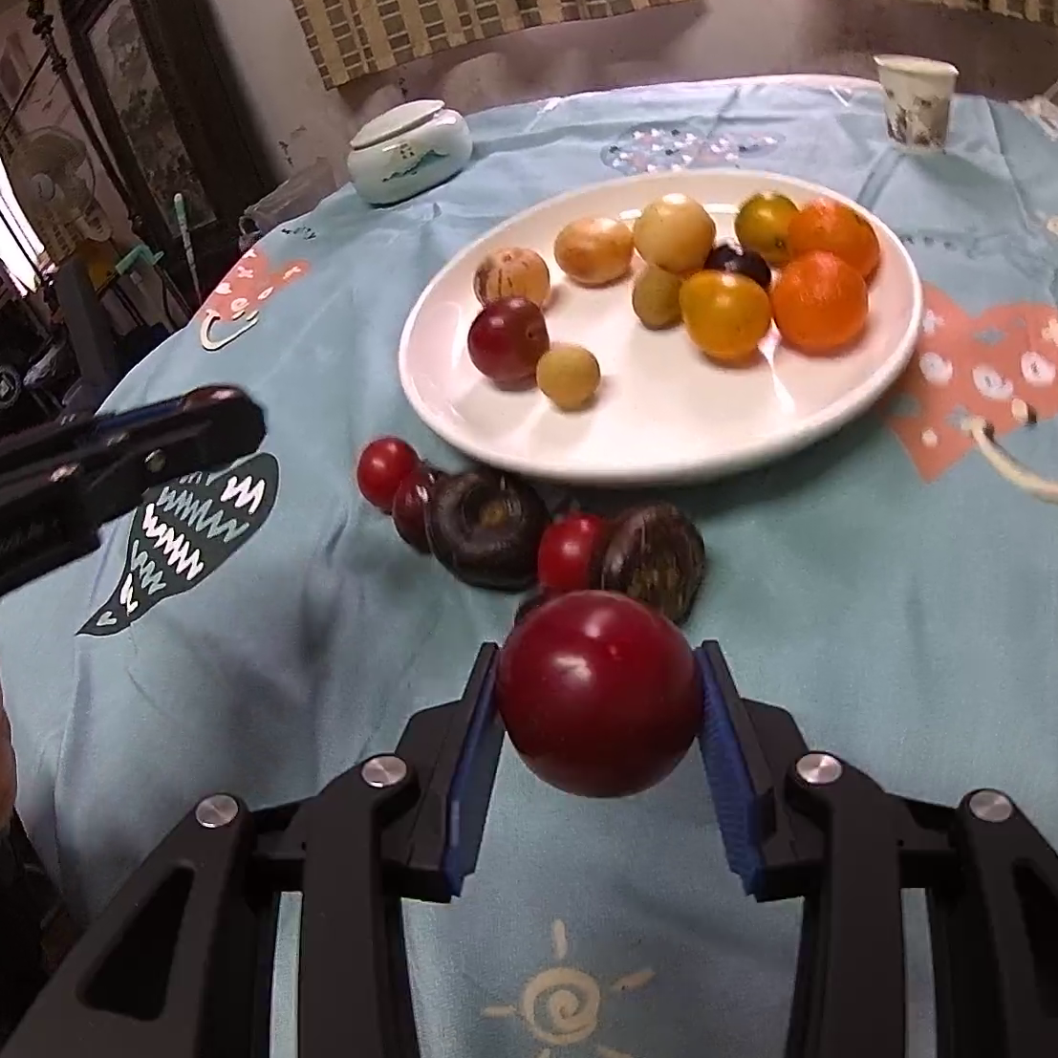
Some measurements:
Query: 8.2 centimetres wide hole, the glossy red plum pass or not
Format: JSON
Result: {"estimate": true}
